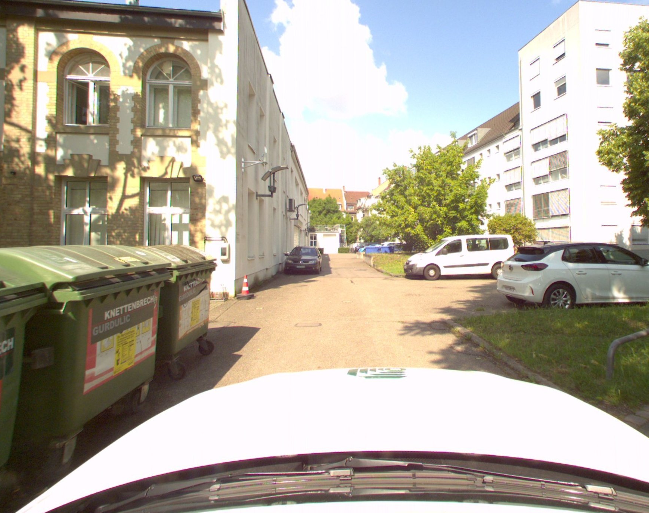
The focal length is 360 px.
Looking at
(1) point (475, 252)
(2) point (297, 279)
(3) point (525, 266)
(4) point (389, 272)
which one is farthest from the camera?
(4) point (389, 272)

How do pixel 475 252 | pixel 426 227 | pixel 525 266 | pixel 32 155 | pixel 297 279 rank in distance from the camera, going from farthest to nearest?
pixel 426 227 > pixel 297 279 > pixel 475 252 > pixel 32 155 > pixel 525 266

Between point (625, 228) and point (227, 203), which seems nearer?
point (227, 203)

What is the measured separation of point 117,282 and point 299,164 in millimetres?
29668

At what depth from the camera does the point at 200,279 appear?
4633 millimetres

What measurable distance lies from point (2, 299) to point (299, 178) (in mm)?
35581

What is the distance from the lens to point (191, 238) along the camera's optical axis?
11.8 m

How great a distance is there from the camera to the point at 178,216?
11292 millimetres

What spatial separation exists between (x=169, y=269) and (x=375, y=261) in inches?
848

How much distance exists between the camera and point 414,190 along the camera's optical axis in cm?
2499

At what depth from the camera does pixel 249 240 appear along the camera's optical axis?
1194 cm

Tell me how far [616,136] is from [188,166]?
16279 millimetres

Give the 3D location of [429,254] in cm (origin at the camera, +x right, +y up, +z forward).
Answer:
(462, 8, 1533)

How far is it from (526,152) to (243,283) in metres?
31.5

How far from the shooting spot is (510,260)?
761 cm

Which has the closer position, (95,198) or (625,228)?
(95,198)

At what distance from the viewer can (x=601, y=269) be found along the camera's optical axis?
23.1 ft

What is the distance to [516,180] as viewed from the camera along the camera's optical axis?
33.1m

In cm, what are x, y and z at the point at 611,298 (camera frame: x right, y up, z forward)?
(570, -84, 656)

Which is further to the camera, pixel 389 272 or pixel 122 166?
pixel 389 272

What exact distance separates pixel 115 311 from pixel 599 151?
17810 mm

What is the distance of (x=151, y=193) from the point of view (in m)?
11.1

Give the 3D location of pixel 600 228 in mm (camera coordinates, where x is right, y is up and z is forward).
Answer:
(21328, 2095, 25295)
